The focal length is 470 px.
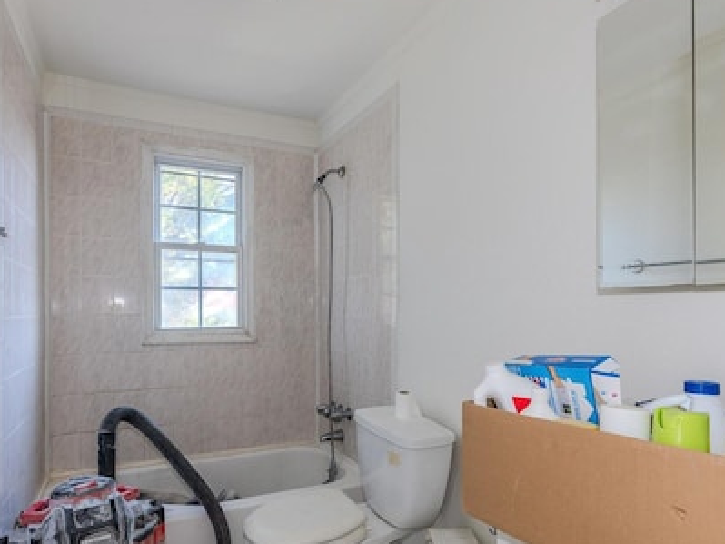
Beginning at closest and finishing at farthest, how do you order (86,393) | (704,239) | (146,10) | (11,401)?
(704,239)
(11,401)
(146,10)
(86,393)

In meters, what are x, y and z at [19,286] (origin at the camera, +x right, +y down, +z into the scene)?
(-1.33, 0.06, 1.77)

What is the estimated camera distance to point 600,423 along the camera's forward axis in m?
0.68

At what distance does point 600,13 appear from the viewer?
1.26 m

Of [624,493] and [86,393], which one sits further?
[86,393]

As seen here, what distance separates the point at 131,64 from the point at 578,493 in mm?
2543

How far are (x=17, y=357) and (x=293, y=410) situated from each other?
1.53m

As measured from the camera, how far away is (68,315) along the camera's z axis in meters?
2.36

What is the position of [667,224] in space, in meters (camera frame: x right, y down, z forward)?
(0.65, -0.10, 1.05)

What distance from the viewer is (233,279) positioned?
9.33ft

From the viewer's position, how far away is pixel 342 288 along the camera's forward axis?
263cm

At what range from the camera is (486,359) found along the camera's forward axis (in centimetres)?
157

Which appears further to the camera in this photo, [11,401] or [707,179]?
[11,401]

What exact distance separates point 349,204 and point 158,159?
113 centimetres

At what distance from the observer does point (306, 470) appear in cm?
268

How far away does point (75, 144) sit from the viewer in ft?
7.97

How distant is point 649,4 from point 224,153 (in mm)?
2207

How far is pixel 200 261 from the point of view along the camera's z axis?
277 cm

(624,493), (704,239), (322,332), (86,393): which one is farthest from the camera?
(322,332)

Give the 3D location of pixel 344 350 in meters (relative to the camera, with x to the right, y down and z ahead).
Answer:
(-0.11, 0.44, 2.59)

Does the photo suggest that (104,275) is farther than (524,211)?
Yes

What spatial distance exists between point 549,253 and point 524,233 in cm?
12

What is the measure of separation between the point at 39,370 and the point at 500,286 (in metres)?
2.10
